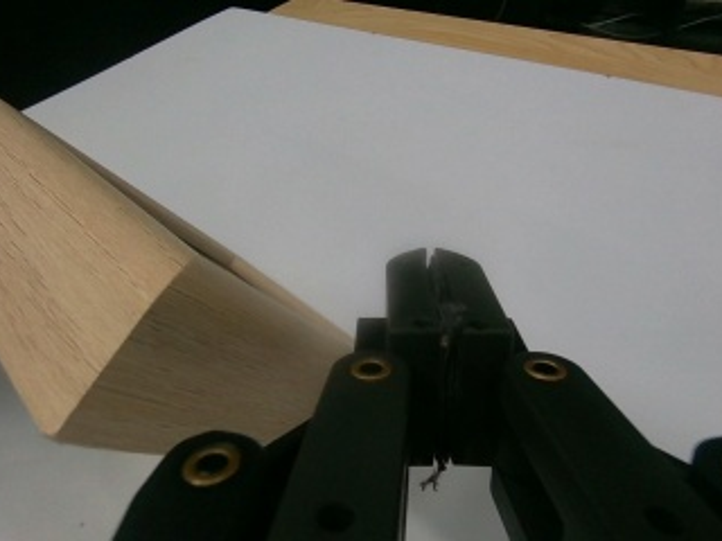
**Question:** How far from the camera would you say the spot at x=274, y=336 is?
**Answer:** 7.5 cm

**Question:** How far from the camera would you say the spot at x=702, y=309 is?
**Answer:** 18.4 cm

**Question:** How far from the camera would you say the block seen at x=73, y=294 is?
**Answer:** 7.5 cm

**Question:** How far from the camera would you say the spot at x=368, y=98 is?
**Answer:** 34.4 cm

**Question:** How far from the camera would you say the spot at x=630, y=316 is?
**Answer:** 18.8 cm

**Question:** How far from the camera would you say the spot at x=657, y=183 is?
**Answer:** 23.6 cm

